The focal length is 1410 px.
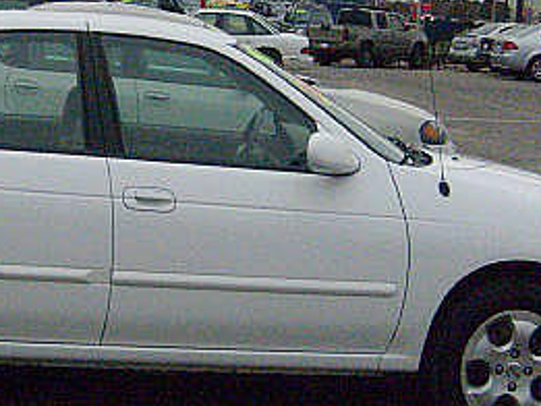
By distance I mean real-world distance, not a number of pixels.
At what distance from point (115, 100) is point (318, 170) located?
2.82 feet

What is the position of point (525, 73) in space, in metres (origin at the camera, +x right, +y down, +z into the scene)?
(7.29, -3.73, 41.00)

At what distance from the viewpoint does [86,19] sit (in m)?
5.80

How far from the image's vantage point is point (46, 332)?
5530 millimetres

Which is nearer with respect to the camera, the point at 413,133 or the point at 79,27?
the point at 79,27

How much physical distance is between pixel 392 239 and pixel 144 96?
1147 mm

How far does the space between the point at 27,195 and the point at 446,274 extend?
170cm

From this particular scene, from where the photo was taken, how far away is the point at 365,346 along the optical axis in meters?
5.72

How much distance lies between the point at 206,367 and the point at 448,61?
151 ft

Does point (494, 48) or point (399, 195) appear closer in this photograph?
point (399, 195)

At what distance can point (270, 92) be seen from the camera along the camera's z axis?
5.73 metres

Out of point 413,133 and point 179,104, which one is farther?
point 413,133

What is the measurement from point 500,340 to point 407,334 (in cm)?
40

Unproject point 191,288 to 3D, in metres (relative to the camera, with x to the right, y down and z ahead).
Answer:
(-0.31, 0.34, 5.51)

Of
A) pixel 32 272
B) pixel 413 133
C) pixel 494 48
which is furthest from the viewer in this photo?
pixel 494 48

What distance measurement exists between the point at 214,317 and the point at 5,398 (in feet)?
3.97

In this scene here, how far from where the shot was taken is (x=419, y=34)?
45.1 meters

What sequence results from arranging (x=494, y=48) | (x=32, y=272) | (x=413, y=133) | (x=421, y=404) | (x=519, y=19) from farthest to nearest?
(x=519, y=19)
(x=494, y=48)
(x=413, y=133)
(x=421, y=404)
(x=32, y=272)

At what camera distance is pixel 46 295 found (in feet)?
17.9

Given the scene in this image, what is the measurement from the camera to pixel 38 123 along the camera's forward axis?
18.2 ft

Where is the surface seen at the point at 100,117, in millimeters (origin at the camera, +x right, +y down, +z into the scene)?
(-678, -343, 5572)

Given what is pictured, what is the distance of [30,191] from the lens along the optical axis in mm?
5415

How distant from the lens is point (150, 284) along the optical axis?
5496mm
